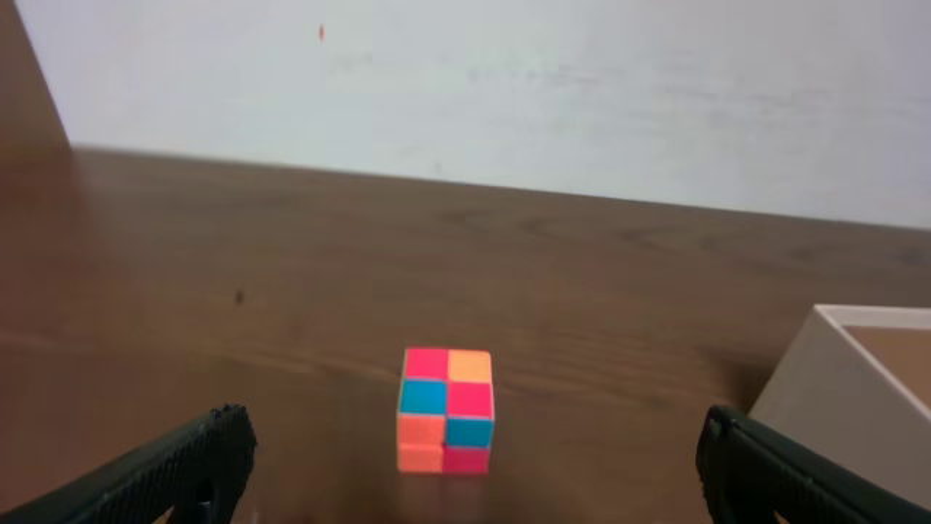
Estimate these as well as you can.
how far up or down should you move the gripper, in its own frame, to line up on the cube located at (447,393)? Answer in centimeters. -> Move the gripper 10.0 centimeters down.
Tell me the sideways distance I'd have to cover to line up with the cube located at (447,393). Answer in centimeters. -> My estimate is 1.1 centimeters left.
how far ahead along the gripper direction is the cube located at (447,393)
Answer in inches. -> I'd say 4.9 inches.
